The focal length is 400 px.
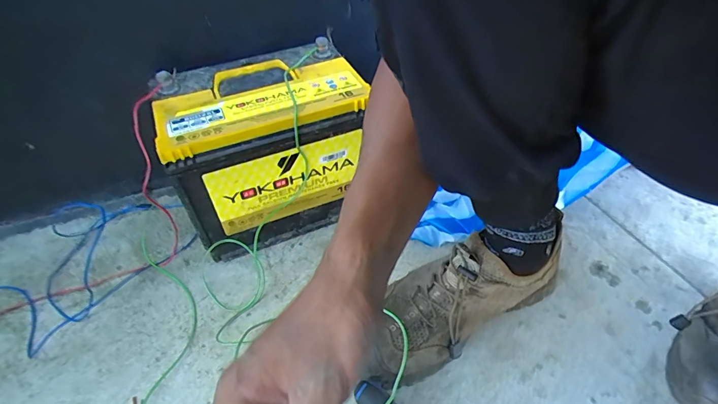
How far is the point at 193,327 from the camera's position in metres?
0.51

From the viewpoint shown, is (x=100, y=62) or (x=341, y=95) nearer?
(x=100, y=62)

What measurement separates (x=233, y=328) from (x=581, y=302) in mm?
423

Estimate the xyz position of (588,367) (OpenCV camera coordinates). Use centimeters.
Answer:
(25.5, 18.4, 44.7)

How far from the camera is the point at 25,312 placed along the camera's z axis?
20.11 inches

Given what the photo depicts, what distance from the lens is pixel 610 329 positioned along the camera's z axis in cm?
46.4

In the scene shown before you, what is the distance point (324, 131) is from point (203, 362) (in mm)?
306

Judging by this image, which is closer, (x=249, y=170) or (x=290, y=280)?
(x=249, y=170)

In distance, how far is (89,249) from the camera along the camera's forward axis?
2.048ft

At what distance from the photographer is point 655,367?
0.43 m

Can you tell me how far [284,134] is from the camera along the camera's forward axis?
475mm

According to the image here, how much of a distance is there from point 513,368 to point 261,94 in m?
0.43

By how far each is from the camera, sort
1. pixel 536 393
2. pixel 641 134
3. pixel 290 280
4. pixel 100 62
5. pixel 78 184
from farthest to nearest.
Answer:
pixel 78 184
pixel 290 280
pixel 536 393
pixel 100 62
pixel 641 134

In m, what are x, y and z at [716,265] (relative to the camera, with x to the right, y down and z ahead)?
(0.490, 0.087, 0.552)

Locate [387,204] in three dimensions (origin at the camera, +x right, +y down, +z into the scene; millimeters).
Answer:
(21, 2, 293)

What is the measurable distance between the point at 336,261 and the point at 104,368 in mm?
380

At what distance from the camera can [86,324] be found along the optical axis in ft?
1.65

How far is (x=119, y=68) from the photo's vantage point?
1.490 feet

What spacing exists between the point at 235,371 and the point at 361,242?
0.351 ft

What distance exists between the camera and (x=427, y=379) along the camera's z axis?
0.44 meters

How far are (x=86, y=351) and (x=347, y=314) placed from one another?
0.42 meters

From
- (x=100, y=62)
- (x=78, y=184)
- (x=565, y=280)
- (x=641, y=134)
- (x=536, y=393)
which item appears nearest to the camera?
(x=641, y=134)

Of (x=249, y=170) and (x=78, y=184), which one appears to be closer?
(x=249, y=170)
